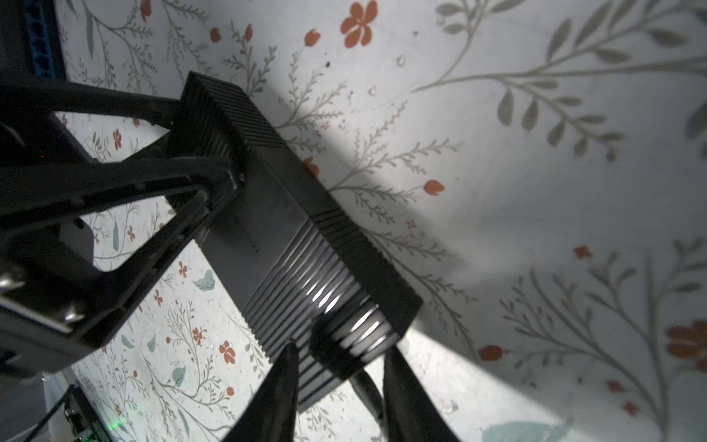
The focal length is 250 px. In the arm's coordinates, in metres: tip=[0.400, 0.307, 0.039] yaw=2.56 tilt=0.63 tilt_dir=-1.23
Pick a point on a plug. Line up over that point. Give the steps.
Plug: at (330, 354)
Spot straight below the gripper: (337, 357)
Error right in the image ≈ -0.003 m
Error up in the image ≈ 0.001 m
Image right, in the arm's axes = (cos(yaw), sin(yaw)) = (cos(2.56), sin(2.56)) = (-0.836, 0.549)
Image up, in the arm's axes = (-sin(yaw), cos(yaw)) = (-0.549, -0.836)
Move = error right × image right + error up × image up = -0.003 × (-0.836, 0.549) + 0.001 × (-0.549, -0.836) = (0.002, -0.002) m
Goal = tip + move = (0.400, 0.307) + (0.002, -0.002) = (0.402, 0.305) m
Distance to move = √(0.002² + (-0.002)²) = 0.003 m
Lined up before moving (within 0.02 m)? 0.003 < 0.02, so yes
